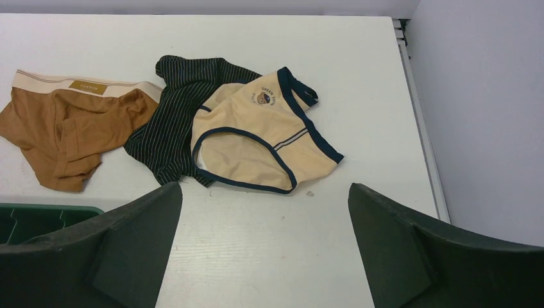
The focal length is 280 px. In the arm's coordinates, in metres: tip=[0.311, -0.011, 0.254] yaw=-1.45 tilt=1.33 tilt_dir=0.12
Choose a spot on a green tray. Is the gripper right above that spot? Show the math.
Green tray: pixel (29, 221)
Spot straight below the gripper: (271, 250)
Offset right in the image ≈ -0.301 m
Offset up in the image ≈ 0.029 m
Image right, in the arm's axes = (cos(yaw), sin(yaw)) = (cos(-1.45), sin(-1.45)) = (0.121, -0.993)
Image up, in the arm's axes = (-sin(yaw), cos(yaw)) = (0.993, 0.121)
Move = offset right · image right + offset up · image up = -0.301 · (0.121, -0.993) + 0.029 · (0.993, 0.121) = (-0.008, 0.302) m
Target = tip + move = (0.311, -0.011) + (-0.008, 0.302) = (0.303, 0.291) m
Length of the move = √((-0.008)² + 0.302²) = 0.302 m
Lined up (within 0.02 m)? 0.302 ≥ 0.02, so no
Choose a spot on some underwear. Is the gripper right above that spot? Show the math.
Underwear: pixel (259, 147)
Spot straight below the gripper: (271, 250)
Offset right in the image ≈ -0.016 m
Offset up in the image ≈ 0.150 m
Image right, in the arm's axes = (cos(yaw), sin(yaw)) = (cos(-1.45), sin(-1.45)) = (0.121, -0.993)
Image up, in the arm's axes = (-sin(yaw), cos(yaw)) = (0.993, 0.121)
Move = offset right · image right + offset up · image up = -0.016 · (0.121, -0.993) + 0.150 · (0.993, 0.121) = (0.147, 0.034) m
Target = tip + move = (0.311, -0.011) + (0.147, 0.034) = (0.458, 0.023) m
Length of the move = √(0.147² + 0.034²) = 0.151 m
Lined up (within 0.02 m)? 0.151 ≥ 0.02, so no
